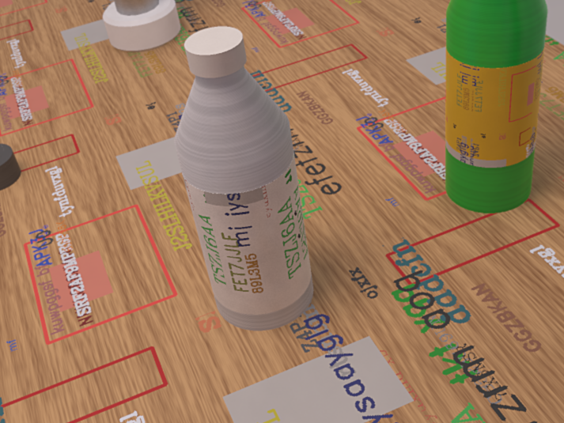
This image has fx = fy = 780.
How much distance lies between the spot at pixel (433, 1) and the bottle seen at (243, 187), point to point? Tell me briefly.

Roughly 0.471m in a straight line.

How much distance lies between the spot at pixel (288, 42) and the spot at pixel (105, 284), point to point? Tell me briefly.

Roughly 0.347m in a straight line.

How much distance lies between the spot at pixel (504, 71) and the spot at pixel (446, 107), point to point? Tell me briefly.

Roughly 0.057m in a straight line.

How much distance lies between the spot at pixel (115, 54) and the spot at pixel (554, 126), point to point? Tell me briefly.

Roughly 0.440m in a straight line.

